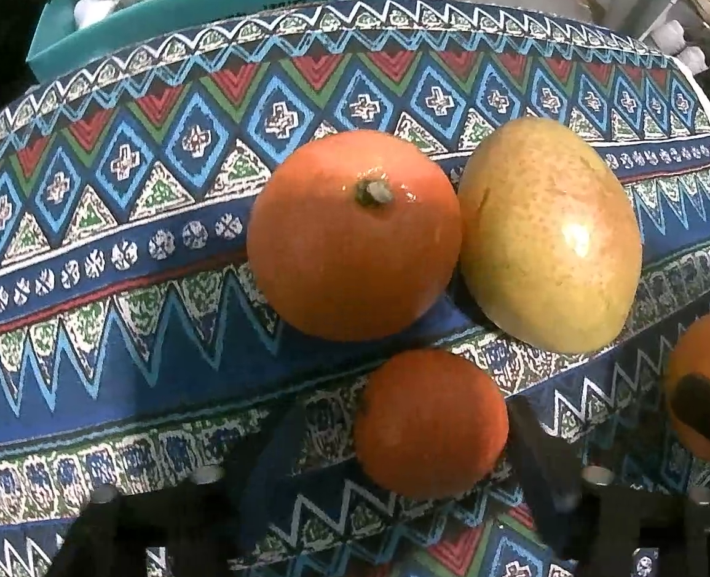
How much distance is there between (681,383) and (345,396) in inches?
4.82

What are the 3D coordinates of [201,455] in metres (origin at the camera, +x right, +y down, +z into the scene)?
(-0.054, 0.056, 0.113)

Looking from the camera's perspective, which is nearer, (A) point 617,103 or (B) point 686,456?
(B) point 686,456

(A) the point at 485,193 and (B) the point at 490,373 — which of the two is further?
(B) the point at 490,373

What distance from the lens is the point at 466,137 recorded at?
15.8cm

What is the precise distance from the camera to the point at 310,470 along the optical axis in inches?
4.59

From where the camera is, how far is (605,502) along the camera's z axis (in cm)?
5.6

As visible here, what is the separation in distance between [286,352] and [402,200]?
0.219 ft

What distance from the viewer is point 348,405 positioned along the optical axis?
0.410 feet

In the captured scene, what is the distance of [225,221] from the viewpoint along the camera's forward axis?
0.136m

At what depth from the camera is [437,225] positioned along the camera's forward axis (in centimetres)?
9.5

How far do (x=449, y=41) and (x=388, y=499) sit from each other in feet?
0.679

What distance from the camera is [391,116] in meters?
0.154

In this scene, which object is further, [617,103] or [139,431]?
[617,103]

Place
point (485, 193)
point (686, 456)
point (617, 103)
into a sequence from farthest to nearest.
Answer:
point (617, 103) → point (686, 456) → point (485, 193)

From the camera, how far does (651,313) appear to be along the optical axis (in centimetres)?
14.6

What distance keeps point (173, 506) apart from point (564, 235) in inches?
4.53

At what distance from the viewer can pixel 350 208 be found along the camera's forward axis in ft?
0.292

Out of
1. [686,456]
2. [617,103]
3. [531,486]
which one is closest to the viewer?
[531,486]

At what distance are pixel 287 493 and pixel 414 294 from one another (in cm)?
8.0

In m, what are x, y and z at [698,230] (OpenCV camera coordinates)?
(0.212, -0.040, 0.161)

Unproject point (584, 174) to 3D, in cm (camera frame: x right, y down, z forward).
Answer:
(6.4, -3.3, 8.9)

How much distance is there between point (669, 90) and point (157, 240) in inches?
13.28
